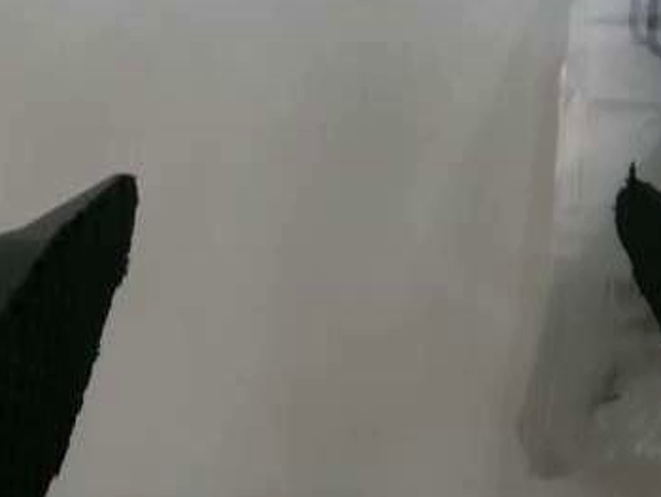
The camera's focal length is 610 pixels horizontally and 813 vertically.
camera to the point at (x=418, y=488) distance pls
In centimeters, please. Leave out the unit.
Answer: 54.2
Is it more than 30 centimeters from the camera to the point at (x=242, y=428)? Reply YES or NO.
Answer: YES
Please tell me the depth of the point at (x=212, y=359) as seen from the camera. In centimeters, please. Leave out the unit.
Answer: 52.0
In three-dimensional space, how far apart are the point at (x=427, y=8) and the point at (x=423, y=189), in centimeters? Leave out the unit.
Answer: 10.2
